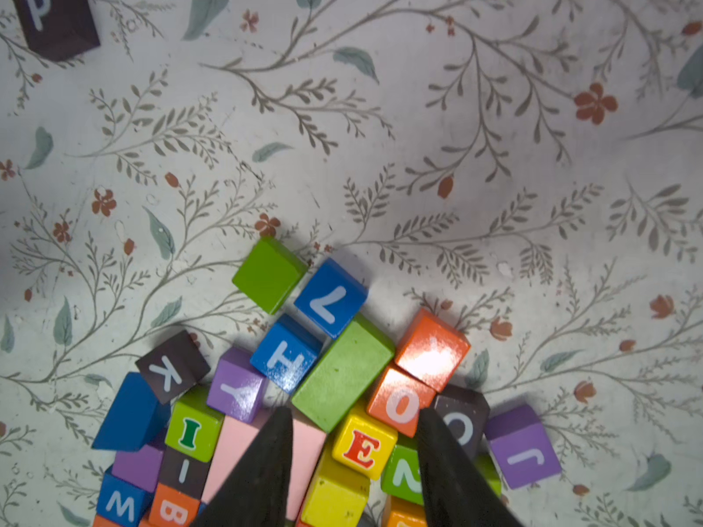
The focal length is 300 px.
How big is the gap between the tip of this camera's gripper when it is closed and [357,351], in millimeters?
66

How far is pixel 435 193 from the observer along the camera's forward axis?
0.159 metres

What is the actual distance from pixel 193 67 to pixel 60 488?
287 millimetres

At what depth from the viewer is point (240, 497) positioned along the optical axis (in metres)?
0.062

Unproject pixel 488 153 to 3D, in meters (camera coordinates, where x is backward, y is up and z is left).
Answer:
(-0.153, 0.054, -0.072)

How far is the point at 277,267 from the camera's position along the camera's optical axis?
0.160 metres

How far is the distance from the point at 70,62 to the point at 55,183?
0.223 ft

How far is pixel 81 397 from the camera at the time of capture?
0.205 metres

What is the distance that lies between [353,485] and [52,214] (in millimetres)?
238

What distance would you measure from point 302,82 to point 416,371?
0.158 metres

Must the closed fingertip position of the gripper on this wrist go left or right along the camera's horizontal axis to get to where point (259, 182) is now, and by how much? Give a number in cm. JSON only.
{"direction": "left", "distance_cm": 5.5}

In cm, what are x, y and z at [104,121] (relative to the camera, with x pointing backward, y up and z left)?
(-17.6, 7.9, 14.7)

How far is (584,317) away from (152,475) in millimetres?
271

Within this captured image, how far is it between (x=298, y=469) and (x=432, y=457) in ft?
0.420

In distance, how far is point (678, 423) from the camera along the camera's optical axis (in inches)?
6.32

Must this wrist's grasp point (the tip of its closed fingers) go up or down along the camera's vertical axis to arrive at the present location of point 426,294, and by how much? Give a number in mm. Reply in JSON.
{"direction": "up", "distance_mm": 34}

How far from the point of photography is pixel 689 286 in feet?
0.494

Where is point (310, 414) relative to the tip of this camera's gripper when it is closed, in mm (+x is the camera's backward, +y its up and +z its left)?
(-74, -31, 25)

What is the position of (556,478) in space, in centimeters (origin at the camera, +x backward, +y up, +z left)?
(-17.3, -11.7, -12.0)

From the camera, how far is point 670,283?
151 mm

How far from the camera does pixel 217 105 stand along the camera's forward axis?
167mm

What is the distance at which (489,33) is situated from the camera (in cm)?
14.6
